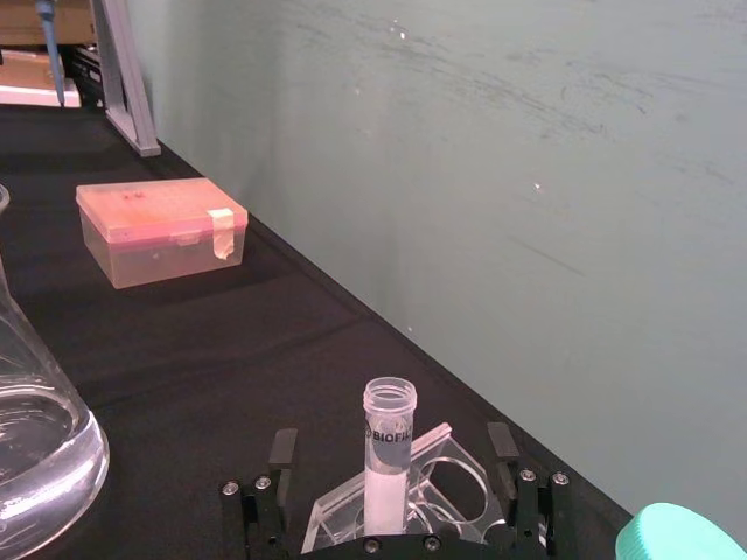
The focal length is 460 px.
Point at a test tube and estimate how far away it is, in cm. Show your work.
Position in the image: (390, 397)
Opposite edges: (365, 456), (410, 456)
Size in pixels = 410 - 365 = 45 px
True size ~ 1.5 cm
Distance = focal length * true size / size in pixels = 460 * 1.5 / 45 = 15.3 cm
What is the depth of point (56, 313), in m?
0.328
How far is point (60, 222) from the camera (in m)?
0.424
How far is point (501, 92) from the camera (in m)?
0.647
